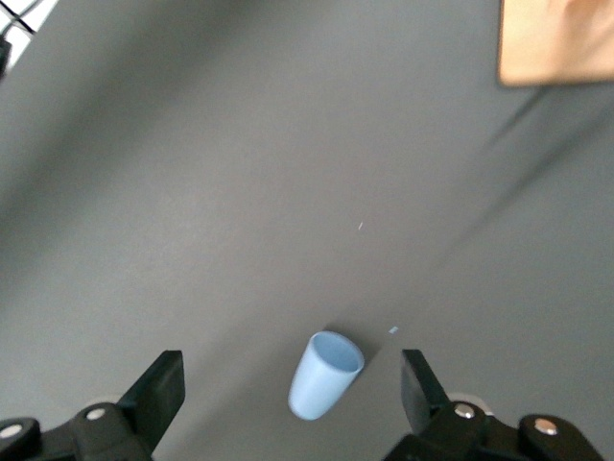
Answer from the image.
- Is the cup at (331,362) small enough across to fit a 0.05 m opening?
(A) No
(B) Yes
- A
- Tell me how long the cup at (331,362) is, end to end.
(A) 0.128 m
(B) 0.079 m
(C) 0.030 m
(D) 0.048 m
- A
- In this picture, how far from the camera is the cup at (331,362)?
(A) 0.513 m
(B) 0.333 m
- A
